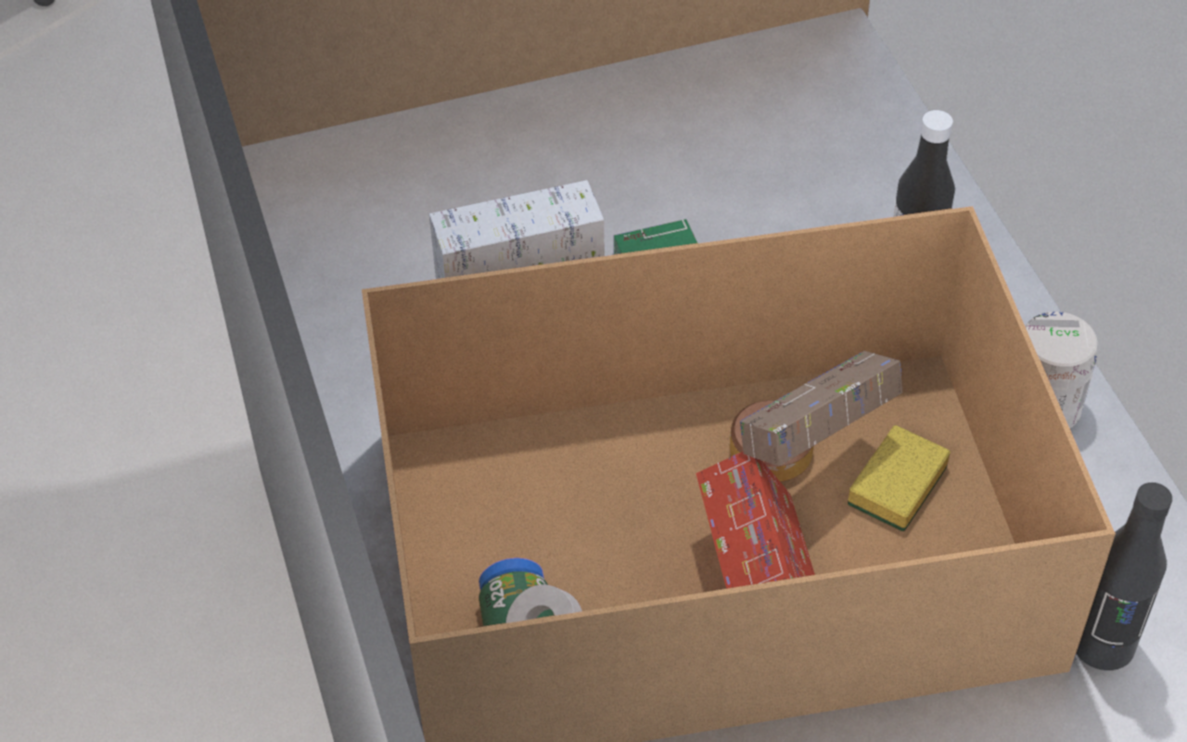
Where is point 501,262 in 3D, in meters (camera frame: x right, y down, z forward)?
(-0.091, -0.107, 1.913)

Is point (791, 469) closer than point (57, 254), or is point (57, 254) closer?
point (791, 469)

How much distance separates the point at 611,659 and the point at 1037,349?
57.0cm

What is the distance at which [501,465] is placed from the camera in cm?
196.2

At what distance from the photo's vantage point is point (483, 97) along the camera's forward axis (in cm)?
233.0

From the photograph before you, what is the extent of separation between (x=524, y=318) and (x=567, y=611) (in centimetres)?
32.3

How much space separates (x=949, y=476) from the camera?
6.388 ft

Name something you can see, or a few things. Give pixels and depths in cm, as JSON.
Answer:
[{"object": "bottle", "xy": [1128, 583], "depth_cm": 169.6}, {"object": "box", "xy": [821, 408], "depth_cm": 181.7}]

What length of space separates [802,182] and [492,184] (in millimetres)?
358

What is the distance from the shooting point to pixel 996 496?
1.93 metres

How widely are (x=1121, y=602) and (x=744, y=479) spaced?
1.173 ft

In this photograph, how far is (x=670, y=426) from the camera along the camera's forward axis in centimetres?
199.3

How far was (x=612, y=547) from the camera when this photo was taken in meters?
1.89

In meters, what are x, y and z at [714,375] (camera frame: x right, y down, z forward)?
(0.126, 0.004, 2.008)

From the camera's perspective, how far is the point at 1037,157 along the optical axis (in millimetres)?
3149

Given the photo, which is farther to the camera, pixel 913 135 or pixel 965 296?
pixel 913 135

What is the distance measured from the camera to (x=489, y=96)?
233.1 centimetres

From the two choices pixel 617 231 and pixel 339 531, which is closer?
pixel 339 531
